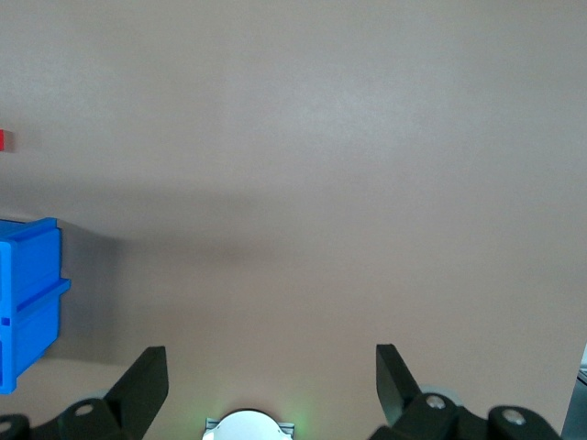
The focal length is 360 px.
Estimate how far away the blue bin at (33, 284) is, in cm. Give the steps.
Real size ≈ 24.3 cm
Opposite edges: (35, 221), (35, 361)
Size in the image = 361 − 221 = 140 px
Distance = focal length × real size / size in the image = 360 × 24.3 / 140 = 62.5 cm
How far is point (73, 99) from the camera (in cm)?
60.3
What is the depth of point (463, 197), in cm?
64.9
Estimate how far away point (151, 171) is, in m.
0.631
